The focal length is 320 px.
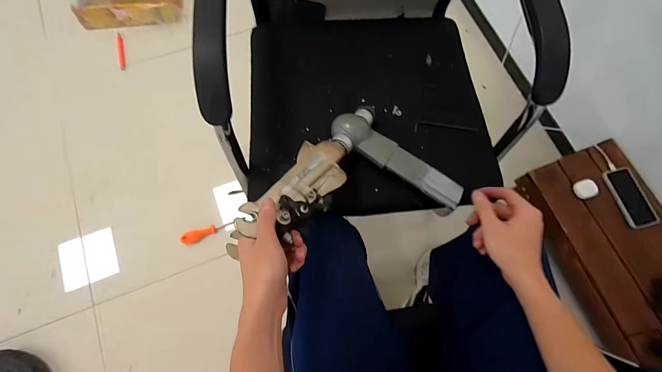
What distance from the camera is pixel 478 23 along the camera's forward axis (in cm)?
120.7

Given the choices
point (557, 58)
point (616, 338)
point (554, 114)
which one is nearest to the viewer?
point (557, 58)

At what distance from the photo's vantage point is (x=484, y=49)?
1.195 m

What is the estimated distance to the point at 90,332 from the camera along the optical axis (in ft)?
2.990

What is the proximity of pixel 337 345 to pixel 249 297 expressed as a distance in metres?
0.183

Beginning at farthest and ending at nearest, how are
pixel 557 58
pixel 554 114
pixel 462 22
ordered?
pixel 462 22, pixel 554 114, pixel 557 58

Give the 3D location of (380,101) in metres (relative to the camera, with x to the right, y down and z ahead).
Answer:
(0.100, -0.173, 0.646)

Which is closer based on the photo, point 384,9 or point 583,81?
point 583,81

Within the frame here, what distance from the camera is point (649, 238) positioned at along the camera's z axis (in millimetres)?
834

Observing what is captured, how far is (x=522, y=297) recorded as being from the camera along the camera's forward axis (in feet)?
1.252

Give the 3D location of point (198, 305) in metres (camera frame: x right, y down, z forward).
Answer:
(-0.413, 0.375, 0.990)

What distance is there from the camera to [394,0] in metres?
1.284

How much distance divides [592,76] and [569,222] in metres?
0.448

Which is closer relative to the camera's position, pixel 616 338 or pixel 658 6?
pixel 658 6

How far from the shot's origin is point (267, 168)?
0.594 meters

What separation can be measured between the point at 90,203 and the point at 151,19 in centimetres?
71.3

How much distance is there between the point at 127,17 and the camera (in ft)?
3.960

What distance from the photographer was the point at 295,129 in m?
0.621

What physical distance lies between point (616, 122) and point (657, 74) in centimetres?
18.3

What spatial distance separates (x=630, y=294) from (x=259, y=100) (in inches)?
41.40

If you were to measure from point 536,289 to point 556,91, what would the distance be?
11.84 inches

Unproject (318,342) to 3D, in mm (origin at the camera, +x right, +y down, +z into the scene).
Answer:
(-17, 225, 456)

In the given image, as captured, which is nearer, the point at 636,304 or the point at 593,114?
the point at 636,304
